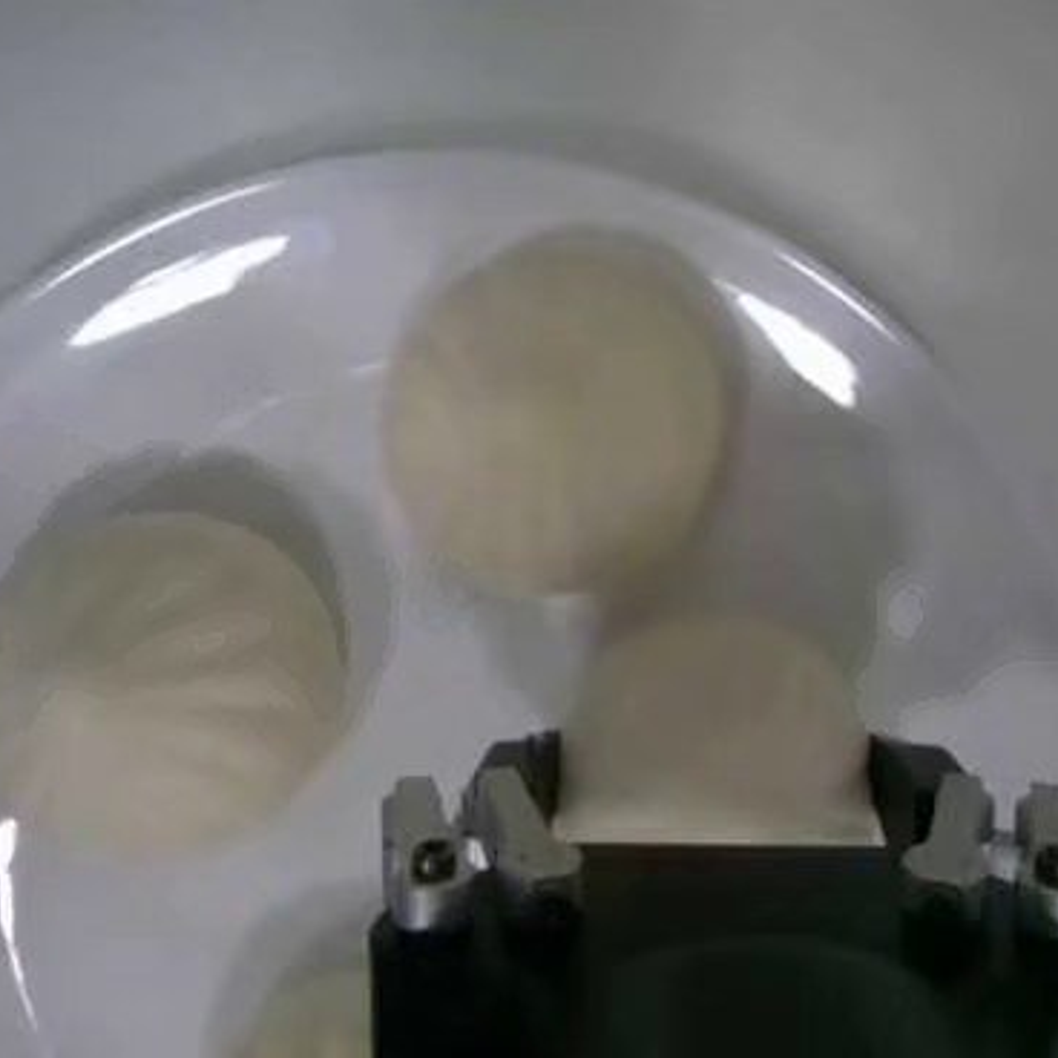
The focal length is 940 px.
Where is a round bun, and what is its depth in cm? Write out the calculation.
Position in the image: (150, 711)
Endpoints: (150, 516), (150, 855)
Size in the image = 855 - 516 = 339 px
Physical size ~ 7.4 cm
Distance from the camera = focal length * physical size / size in the image = 940 * 7.4 / 339 = 20.5 cm
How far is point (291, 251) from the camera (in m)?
0.224
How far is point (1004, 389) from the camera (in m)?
0.259
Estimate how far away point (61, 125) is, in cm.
24.1
